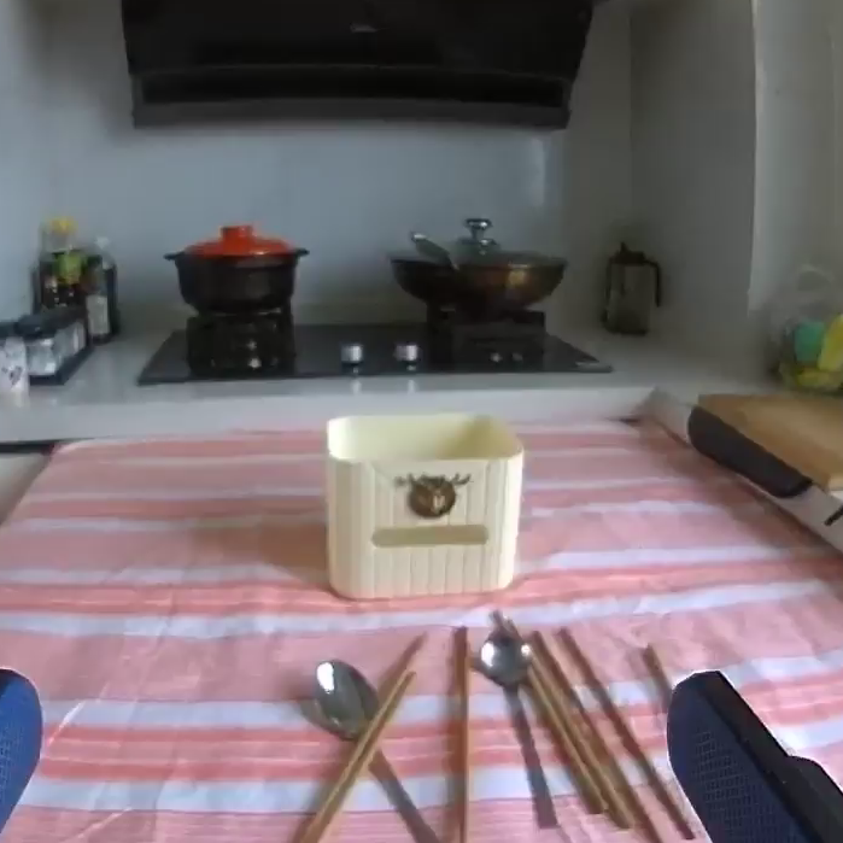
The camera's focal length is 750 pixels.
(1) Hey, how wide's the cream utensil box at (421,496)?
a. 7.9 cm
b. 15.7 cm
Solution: b. 15.7 cm
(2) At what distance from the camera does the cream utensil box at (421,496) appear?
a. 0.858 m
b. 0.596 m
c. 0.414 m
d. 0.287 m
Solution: b. 0.596 m
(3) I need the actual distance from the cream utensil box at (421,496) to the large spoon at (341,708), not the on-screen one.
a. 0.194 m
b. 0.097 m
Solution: a. 0.194 m
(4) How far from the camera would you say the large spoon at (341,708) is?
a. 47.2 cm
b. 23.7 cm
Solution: a. 47.2 cm
